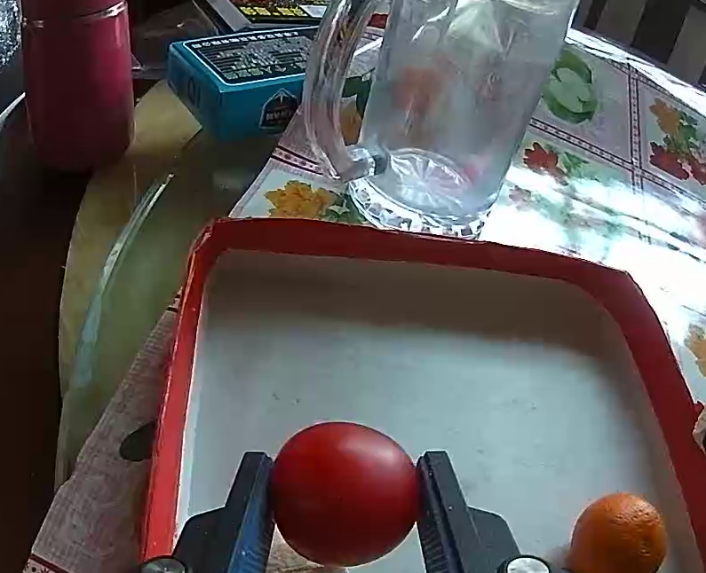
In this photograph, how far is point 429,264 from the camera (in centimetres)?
24.2

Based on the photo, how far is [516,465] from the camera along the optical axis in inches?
7.79

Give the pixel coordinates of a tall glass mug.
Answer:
(442, 82)

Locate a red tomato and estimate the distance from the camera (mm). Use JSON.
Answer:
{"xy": [345, 499], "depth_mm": 101}

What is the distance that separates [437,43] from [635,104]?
29.1cm

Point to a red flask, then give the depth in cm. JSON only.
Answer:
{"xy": [78, 60], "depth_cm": 26.7}

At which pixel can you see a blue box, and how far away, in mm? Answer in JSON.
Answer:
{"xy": [238, 87], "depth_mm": 292}

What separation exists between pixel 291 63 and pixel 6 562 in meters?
0.309

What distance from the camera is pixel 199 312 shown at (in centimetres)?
20.3

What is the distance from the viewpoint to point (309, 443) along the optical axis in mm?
109

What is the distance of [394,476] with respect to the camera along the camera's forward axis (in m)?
0.106

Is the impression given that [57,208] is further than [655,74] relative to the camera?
No

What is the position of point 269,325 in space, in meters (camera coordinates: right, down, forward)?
(-0.033, 0.015, 0.217)

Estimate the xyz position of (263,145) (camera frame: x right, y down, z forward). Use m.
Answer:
(-0.053, -0.085, 0.319)

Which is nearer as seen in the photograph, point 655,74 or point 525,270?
point 525,270

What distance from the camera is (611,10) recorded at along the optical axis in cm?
123.1

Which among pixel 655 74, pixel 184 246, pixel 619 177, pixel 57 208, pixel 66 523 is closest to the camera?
pixel 66 523

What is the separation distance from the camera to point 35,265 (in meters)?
0.262

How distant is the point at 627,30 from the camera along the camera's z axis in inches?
49.25

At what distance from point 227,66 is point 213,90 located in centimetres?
2.6

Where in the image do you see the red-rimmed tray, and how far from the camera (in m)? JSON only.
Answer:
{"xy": [416, 247], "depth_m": 0.237}

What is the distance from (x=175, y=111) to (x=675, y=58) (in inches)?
56.49
